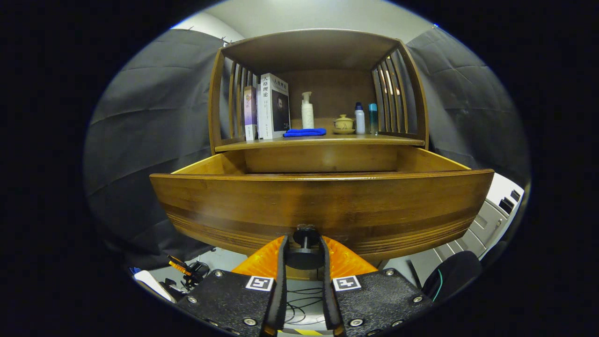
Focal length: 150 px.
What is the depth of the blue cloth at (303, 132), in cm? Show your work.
Real span: about 13.8 cm
Edge pixels: (285, 133), (325, 131)
Span in pixels = sqrt((325 - 285)^2 + (133 - 131)^2) = 40 px
Distance = focal length * real span / span in pixels = 150 * 13.8 / 40 = 51.8 cm
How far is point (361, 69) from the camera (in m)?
0.50
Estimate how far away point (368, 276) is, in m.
0.06
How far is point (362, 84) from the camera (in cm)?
53.5
